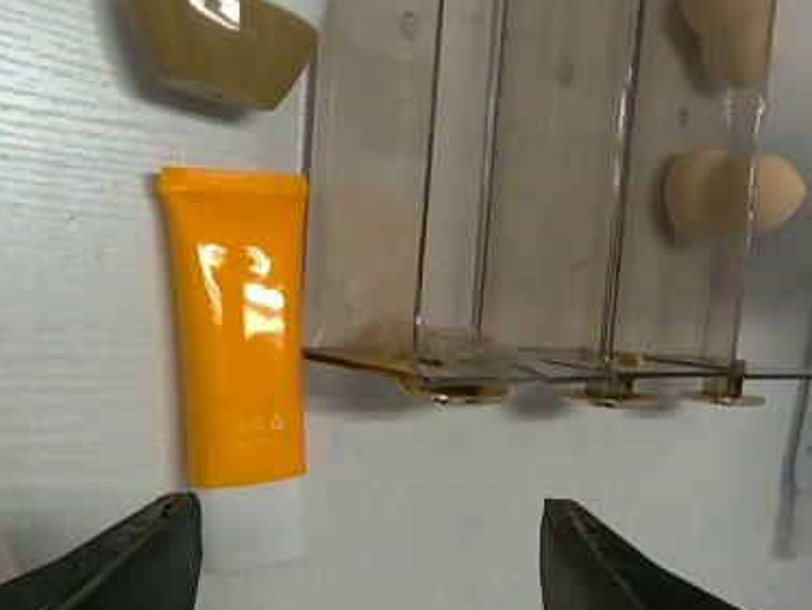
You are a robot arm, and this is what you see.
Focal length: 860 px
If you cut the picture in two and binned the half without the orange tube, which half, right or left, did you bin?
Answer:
right
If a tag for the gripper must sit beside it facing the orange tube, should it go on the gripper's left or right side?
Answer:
left
